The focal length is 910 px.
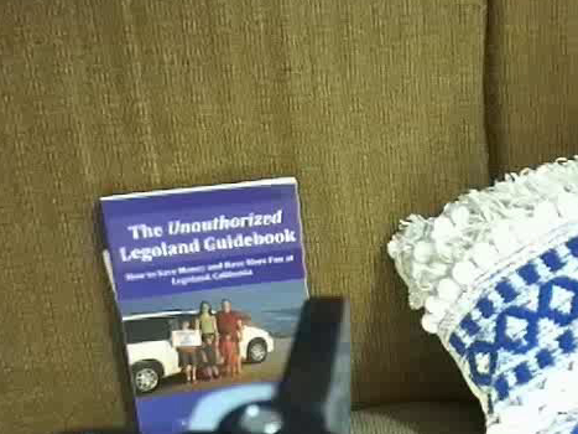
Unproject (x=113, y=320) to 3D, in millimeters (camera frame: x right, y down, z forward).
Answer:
(-145, 87, 792)

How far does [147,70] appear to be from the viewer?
72.7 centimetres

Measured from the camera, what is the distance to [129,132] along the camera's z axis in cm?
74.2

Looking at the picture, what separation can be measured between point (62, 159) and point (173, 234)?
0.339ft

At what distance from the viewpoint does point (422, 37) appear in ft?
2.435

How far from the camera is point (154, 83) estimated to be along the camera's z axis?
73.1cm

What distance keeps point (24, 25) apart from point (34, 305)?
228 millimetres

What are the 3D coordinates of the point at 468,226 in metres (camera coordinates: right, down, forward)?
(0.146, 0.007, 0.724)

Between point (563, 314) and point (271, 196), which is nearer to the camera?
point (563, 314)

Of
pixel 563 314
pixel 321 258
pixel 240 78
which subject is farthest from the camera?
pixel 321 258

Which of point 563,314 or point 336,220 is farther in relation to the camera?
point 336,220

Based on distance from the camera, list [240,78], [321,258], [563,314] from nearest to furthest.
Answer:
[563,314] → [240,78] → [321,258]

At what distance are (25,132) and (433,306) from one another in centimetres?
34.6

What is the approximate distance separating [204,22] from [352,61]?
0.119 m

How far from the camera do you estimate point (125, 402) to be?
2.668 feet

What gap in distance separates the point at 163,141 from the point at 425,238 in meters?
0.224

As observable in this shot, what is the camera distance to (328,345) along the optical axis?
13.6cm

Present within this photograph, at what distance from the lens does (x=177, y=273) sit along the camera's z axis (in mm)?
769

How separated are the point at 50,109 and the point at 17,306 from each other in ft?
0.556

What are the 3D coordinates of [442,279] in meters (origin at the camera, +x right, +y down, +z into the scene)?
(0.123, 0.050, 0.713)

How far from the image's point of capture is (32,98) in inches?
28.85

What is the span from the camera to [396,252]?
770 mm
